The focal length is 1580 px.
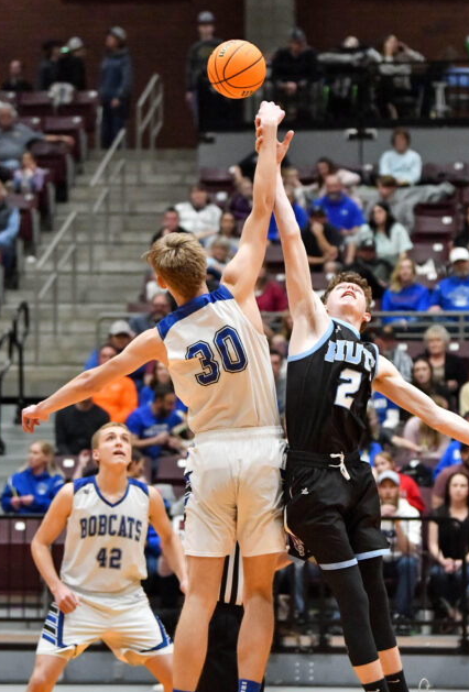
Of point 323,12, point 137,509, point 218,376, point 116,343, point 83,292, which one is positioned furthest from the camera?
point 323,12

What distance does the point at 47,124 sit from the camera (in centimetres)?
2219

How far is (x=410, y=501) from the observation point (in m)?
13.1

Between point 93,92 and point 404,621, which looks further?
point 93,92

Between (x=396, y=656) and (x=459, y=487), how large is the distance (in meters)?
5.92

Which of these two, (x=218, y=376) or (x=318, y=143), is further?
(x=318, y=143)

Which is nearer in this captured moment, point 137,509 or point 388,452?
point 137,509

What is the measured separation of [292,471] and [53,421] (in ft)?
37.3

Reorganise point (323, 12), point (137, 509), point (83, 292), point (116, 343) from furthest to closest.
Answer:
point (323, 12)
point (83, 292)
point (116, 343)
point (137, 509)

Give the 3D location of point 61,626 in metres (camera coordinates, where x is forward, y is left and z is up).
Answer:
(8.74, 0.96, -1.55)

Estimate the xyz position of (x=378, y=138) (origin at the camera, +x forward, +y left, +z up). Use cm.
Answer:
(2062, -187, 270)

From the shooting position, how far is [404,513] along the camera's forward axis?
12776 millimetres

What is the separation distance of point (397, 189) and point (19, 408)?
533 cm

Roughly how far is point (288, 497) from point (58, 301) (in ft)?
43.0

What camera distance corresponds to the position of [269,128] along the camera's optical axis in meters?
6.69

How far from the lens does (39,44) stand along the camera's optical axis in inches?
1008

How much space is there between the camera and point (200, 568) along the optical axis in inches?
262

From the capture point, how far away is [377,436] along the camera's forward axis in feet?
46.9

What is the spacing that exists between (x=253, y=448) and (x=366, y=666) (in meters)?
1.03

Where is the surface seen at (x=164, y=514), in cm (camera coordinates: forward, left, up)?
(913, 40, -97)

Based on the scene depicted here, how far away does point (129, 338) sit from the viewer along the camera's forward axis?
51.1ft

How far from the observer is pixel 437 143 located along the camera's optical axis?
20.5 m

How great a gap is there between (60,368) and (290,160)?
482cm
